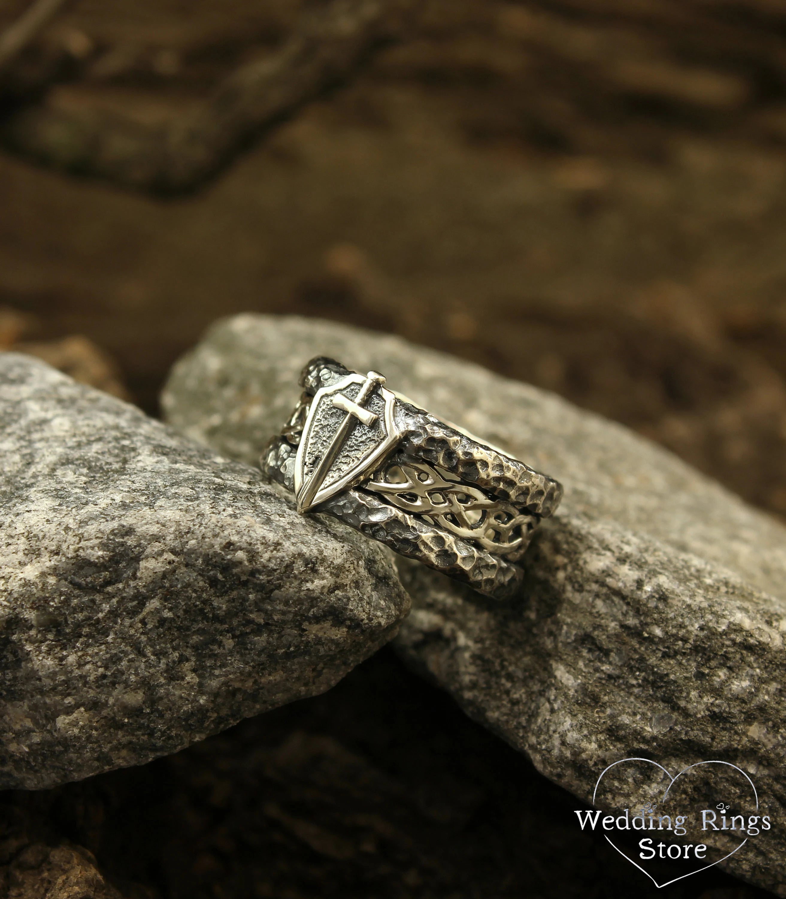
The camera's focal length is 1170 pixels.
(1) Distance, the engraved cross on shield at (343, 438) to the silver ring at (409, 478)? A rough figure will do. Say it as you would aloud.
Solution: six millimetres
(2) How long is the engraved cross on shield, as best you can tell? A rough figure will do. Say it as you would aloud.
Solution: twelve millimetres
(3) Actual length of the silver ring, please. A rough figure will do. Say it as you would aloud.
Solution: twenty-one millimetres
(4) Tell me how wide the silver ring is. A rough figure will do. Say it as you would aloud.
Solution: ten millimetres
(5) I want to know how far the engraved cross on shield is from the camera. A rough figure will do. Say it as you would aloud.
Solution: ninety millimetres
